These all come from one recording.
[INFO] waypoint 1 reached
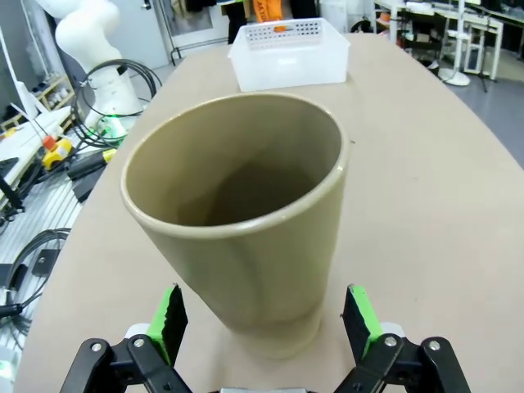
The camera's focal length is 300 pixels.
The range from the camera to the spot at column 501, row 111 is 74.5in.
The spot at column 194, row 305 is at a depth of 9.1in.
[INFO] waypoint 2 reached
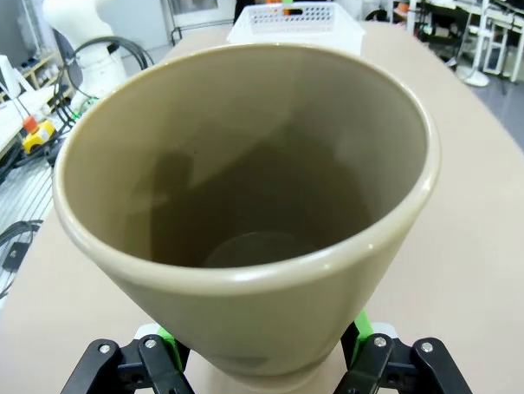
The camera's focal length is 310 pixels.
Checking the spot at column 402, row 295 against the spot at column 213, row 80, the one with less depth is the spot at column 213, row 80.
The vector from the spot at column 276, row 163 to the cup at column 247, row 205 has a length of 1.0in.
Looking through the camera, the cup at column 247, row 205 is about 5.7in away.
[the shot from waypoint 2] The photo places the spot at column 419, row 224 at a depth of 9.8in.
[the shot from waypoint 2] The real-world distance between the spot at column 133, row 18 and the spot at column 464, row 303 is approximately 165.9in.
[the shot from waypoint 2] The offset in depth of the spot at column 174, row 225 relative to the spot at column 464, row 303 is -2.7in.
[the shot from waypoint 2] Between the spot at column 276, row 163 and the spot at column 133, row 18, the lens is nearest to the spot at column 276, row 163.
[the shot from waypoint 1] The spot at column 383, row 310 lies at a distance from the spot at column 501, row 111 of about 108.3in.
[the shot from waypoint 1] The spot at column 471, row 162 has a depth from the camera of 12.0in.
